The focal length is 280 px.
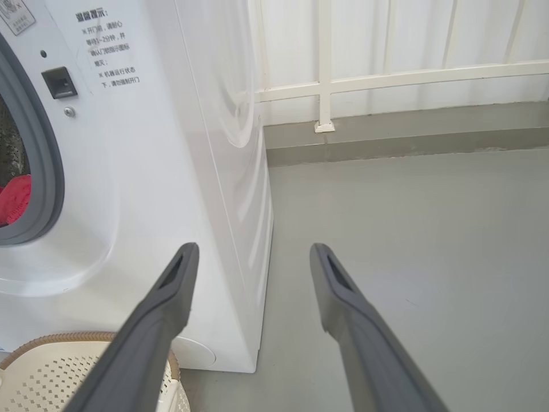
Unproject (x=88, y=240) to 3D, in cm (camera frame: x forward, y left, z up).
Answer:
(30.7, 21.9, -3.9)

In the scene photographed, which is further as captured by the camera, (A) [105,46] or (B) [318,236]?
(B) [318,236]

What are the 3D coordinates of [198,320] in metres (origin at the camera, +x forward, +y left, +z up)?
(0.354, 0.102, -0.152)

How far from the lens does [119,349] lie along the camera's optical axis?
0.06m

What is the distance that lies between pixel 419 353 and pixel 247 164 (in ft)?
1.40

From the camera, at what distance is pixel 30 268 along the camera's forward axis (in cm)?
34.6

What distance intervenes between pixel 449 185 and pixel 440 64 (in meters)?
0.48

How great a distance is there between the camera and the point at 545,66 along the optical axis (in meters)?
1.02

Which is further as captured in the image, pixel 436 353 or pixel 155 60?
pixel 436 353

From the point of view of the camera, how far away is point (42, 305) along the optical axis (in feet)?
1.20

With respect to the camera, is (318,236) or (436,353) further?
(318,236)

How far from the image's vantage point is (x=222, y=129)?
1.041 ft

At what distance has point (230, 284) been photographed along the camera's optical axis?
1.051 feet

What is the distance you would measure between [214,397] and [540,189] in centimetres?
99.3

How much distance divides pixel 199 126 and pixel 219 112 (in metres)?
0.07

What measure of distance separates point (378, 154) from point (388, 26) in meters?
0.42

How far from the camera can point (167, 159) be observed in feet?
0.74

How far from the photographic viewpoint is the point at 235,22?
0.42m

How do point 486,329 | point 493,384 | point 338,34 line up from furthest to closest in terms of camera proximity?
1. point 338,34
2. point 486,329
3. point 493,384

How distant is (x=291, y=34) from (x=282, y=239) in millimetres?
758

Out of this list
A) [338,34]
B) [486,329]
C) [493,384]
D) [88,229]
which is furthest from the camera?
[338,34]

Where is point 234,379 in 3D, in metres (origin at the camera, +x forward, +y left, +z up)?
(0.454, 0.069, -0.297)

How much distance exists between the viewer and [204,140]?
0.26m
